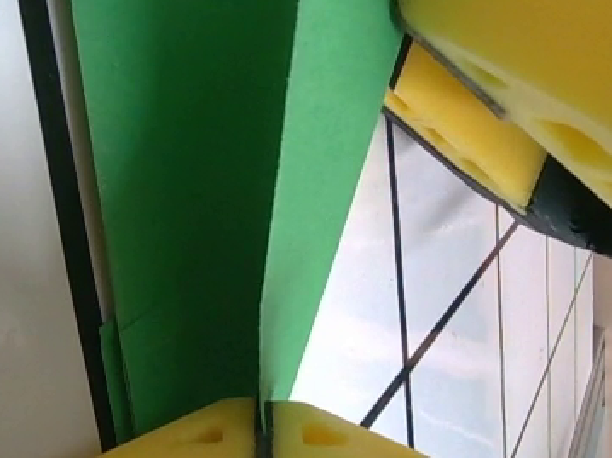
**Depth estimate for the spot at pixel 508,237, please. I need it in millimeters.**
281 millimeters.

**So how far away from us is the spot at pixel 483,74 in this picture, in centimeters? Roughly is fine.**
8 centimeters.

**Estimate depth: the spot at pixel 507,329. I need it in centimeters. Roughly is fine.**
28 centimeters.

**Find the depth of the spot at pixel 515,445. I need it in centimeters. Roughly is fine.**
31 centimeters.

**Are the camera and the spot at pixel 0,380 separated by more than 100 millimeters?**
Nope.

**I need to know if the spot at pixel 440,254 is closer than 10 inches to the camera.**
Yep.

